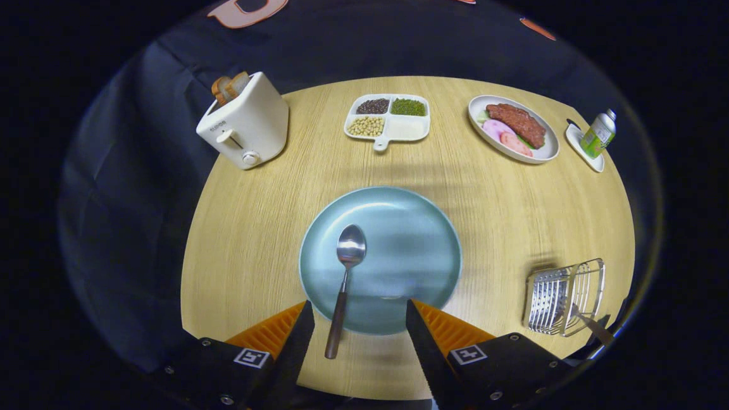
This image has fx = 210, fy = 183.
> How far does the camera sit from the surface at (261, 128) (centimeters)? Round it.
I'd estimate 32 centimeters.
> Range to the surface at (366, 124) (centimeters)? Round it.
It's about 38 centimeters away.
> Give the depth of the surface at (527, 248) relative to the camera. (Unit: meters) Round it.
Around 0.23 meters.
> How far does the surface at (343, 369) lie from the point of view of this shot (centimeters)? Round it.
Somewhere near 20 centimeters.
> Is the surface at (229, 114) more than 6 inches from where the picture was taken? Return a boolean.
True
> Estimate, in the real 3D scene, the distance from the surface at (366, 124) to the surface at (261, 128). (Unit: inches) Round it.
Roughly 8 inches.
